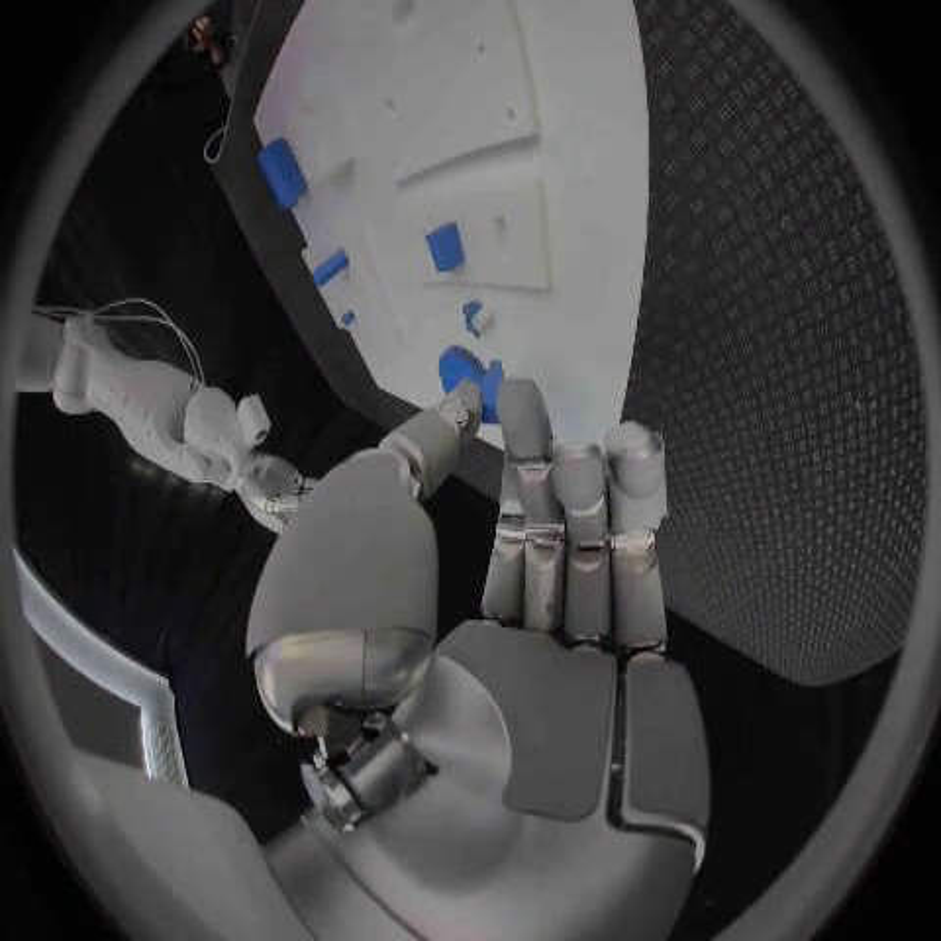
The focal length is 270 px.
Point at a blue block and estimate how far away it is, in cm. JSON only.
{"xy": [445, 246], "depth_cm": 13.7}
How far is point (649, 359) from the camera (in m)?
0.13
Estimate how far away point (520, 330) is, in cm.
17.8
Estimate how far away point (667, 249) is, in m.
0.09
